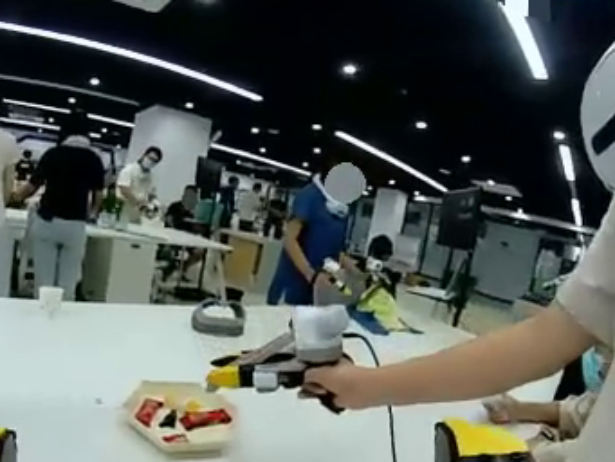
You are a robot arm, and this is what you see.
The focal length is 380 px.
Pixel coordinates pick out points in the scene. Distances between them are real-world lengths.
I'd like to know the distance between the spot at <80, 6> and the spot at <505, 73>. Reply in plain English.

It's about 13.1 ft.

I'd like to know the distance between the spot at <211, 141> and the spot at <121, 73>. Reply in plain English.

It's about 6.1 ft.

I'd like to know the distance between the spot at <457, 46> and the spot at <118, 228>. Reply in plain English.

It's about 11.3 ft.

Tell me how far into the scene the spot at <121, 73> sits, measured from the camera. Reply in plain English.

The depth is 15.3 ft.

